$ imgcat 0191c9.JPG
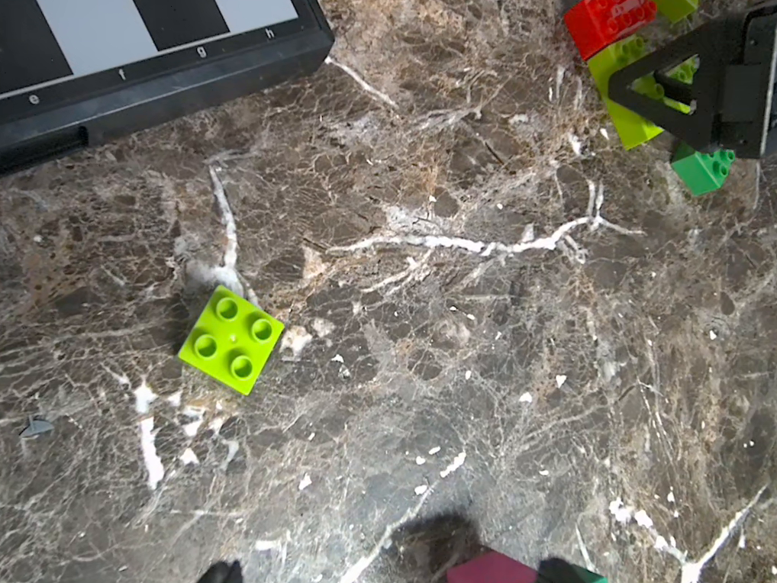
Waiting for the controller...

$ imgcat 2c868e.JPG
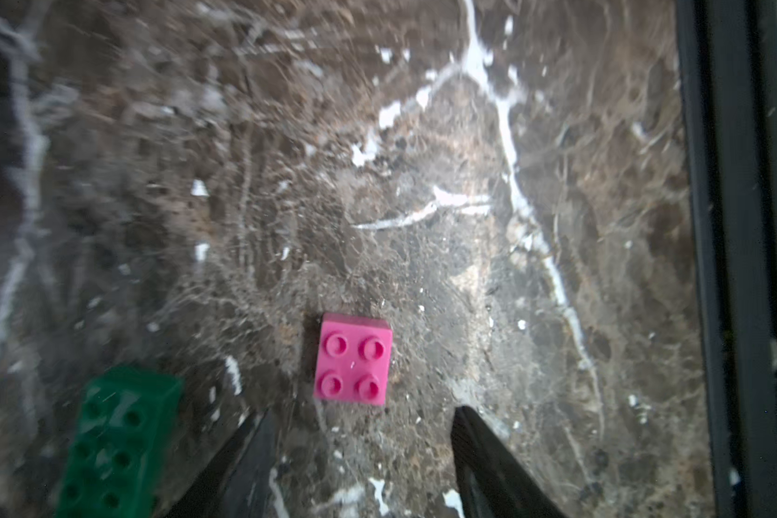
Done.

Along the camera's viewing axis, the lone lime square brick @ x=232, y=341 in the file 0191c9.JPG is 20.8 cm out.
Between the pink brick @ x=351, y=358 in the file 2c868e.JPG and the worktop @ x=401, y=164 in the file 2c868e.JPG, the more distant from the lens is the worktop.
